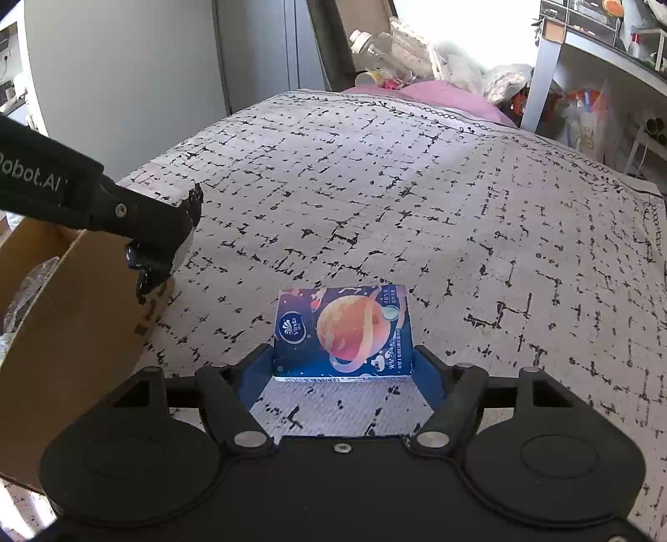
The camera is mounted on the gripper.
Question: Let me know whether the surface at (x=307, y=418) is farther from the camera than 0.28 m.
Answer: No

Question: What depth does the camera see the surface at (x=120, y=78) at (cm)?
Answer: Around 84.2 cm.

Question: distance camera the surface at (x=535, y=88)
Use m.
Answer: 0.459 m, roughly.

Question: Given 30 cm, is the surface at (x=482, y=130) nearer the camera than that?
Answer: No

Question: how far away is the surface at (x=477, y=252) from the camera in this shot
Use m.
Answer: That's 0.225 m.

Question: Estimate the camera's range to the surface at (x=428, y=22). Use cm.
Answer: Close to 73.3 cm.

